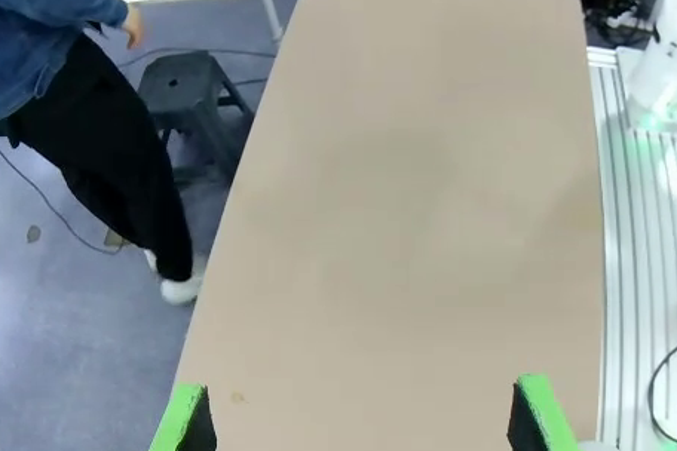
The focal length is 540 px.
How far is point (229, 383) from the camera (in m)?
0.74
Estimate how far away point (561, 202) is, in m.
0.80
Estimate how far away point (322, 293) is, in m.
0.78
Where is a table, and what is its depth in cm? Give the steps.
Position in the image: (423, 177)
Edge pixels: (207, 275), (604, 277)
Size in the image = √((604 − 207)² + (277 − 275)²) = 397 px
True size ≈ 60.2 cm
Depth = focal length × true size ÷ size in the image = 540 × 60.2 ÷ 397 = 81.9 cm
